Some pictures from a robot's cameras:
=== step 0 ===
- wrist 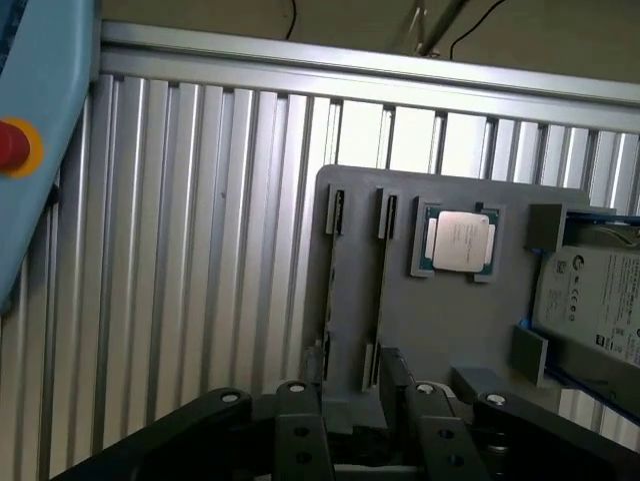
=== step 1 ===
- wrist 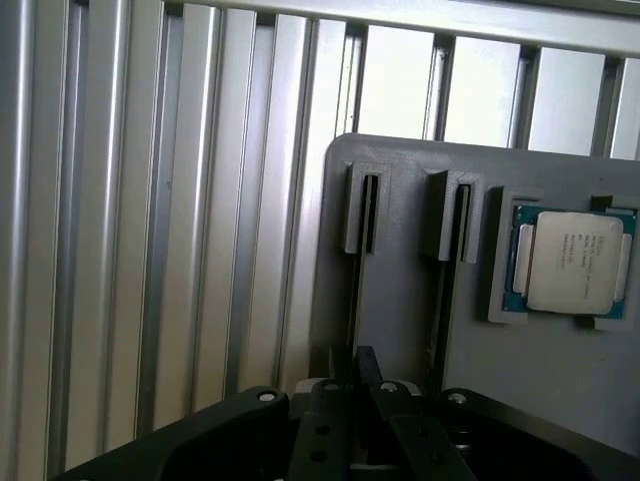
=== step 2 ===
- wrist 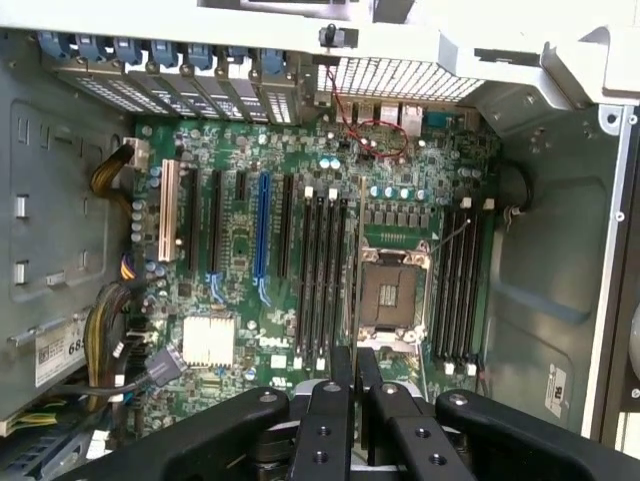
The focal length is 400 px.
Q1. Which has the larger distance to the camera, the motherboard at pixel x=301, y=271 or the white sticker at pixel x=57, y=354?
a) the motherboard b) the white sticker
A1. a

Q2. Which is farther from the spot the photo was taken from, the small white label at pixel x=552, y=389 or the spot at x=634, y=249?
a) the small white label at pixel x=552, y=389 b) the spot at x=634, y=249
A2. a

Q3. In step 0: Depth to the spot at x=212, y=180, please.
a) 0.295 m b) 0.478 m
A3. a

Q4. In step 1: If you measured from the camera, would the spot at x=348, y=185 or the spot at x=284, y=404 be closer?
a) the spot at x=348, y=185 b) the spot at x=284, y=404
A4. b

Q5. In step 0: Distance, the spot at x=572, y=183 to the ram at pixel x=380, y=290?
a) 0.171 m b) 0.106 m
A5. a

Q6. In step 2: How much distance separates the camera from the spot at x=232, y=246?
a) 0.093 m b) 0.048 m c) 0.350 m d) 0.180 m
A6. c

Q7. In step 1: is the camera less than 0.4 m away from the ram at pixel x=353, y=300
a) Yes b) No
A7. a

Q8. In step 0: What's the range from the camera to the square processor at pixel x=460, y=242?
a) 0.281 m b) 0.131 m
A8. a

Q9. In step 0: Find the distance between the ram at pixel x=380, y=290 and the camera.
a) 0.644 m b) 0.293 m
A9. b

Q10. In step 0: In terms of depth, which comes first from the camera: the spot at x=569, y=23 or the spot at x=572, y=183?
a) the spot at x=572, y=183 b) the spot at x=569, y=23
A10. a

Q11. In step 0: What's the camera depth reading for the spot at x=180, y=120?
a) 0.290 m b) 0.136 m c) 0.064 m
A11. a

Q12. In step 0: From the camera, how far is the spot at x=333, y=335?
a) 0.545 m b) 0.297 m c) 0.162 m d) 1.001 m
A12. b

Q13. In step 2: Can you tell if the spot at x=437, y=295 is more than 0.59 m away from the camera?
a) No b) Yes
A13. a

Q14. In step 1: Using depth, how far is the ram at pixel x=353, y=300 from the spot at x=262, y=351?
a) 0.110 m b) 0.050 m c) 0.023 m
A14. b

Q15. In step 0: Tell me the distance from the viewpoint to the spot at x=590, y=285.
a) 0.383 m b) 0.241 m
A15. b

